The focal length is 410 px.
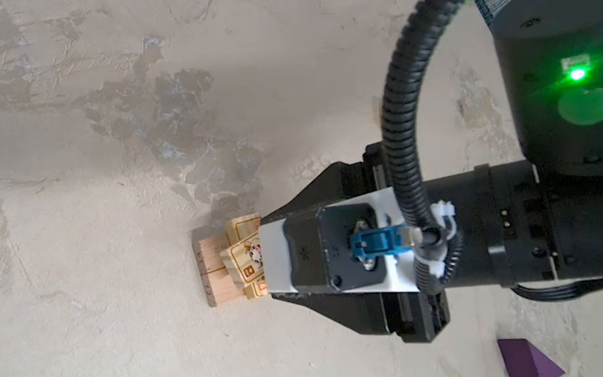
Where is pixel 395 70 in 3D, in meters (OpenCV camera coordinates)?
(0.024, -0.030, 0.125)

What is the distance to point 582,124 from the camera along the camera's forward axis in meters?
0.19

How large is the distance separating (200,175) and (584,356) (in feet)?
1.60

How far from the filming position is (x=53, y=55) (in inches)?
12.03

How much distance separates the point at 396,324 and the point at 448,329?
245mm

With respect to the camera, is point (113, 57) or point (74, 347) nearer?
point (74, 347)

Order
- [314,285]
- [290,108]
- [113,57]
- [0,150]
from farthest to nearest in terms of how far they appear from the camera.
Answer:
[290,108] > [113,57] > [0,150] > [314,285]

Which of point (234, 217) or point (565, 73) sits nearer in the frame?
point (565, 73)

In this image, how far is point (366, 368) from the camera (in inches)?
15.38

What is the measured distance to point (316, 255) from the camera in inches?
6.90

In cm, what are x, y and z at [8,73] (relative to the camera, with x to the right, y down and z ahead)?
(-22.7, -8.5, 28.1)

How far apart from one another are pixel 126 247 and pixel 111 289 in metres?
0.03

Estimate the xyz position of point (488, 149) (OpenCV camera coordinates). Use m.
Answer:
(0.219, -0.045, 0.595)

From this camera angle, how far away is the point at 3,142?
0.868 feet

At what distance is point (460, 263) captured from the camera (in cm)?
23.6

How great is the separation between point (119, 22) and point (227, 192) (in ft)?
0.57

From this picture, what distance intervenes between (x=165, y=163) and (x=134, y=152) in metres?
0.03

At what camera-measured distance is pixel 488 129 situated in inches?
23.93

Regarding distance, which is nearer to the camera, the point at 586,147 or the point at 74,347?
the point at 586,147

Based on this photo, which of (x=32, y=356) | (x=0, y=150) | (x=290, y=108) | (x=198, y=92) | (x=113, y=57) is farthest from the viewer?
(x=290, y=108)

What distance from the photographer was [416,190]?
14.8 centimetres

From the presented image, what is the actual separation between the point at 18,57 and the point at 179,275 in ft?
0.68

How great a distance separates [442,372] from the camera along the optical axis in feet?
1.44
